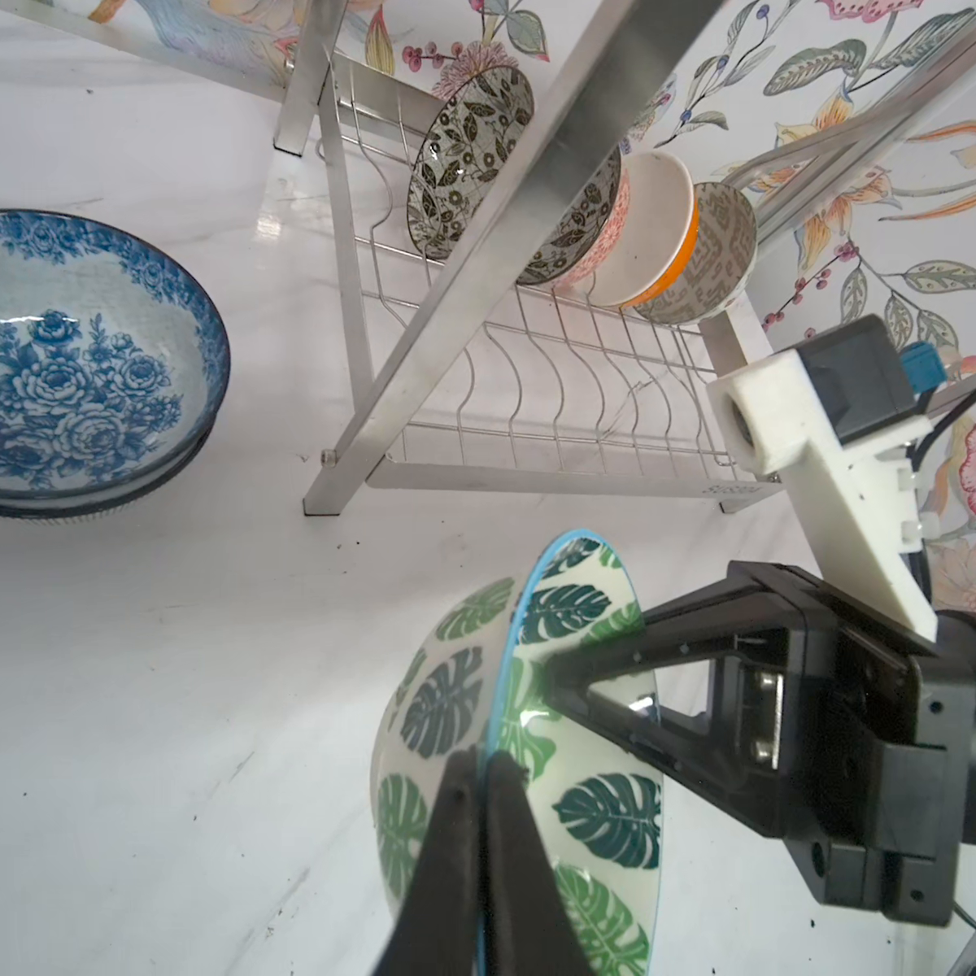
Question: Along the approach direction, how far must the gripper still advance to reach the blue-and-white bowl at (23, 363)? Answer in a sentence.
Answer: I'd say 162 millimetres.

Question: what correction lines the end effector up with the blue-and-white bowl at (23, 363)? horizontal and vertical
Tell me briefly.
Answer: About 192 millimetres left and 24 millimetres up.

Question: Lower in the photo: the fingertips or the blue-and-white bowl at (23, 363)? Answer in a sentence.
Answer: In the photo, the fingertips appear lower than the blue-and-white bowl at (23, 363).

